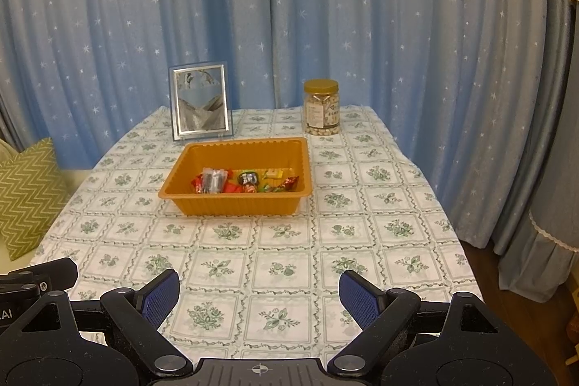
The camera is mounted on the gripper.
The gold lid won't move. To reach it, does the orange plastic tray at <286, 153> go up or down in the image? up
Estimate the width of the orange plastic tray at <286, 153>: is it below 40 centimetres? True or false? True.
